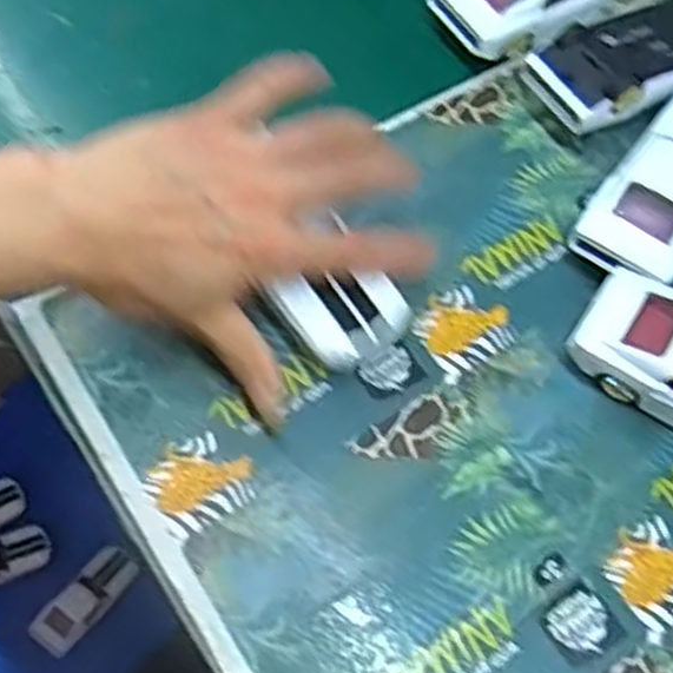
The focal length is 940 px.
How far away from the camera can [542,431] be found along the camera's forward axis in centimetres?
43.1

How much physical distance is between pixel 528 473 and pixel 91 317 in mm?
218

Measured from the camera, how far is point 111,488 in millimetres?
408

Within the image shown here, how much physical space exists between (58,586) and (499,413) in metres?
0.822

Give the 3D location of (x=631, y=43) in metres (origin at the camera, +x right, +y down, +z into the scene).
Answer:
(0.160, -0.159, 0.507)

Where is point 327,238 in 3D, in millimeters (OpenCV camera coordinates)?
(-4, -45, 433)

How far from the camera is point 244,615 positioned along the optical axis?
0.388 m

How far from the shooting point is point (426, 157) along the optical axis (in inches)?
19.77

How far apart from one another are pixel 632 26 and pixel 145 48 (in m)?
0.279

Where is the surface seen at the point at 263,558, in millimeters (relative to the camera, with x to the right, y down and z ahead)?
(-31, 94, 400)

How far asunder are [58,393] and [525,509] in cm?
21.7

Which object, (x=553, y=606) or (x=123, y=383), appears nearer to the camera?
(x=553, y=606)

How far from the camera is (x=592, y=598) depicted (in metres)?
0.395

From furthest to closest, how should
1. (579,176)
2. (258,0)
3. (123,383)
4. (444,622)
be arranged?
(258,0)
(579,176)
(123,383)
(444,622)

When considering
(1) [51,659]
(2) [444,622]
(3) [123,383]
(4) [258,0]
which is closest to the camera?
(2) [444,622]

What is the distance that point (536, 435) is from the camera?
43.0 centimetres

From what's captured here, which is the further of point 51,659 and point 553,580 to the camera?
point 51,659

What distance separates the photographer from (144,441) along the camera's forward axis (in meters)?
0.422

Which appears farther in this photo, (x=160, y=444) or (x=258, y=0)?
(x=258, y=0)

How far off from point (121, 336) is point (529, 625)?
0.226 metres

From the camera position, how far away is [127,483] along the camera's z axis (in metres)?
0.411

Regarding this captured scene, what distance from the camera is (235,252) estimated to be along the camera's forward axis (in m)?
0.409

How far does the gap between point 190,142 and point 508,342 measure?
17.7 cm
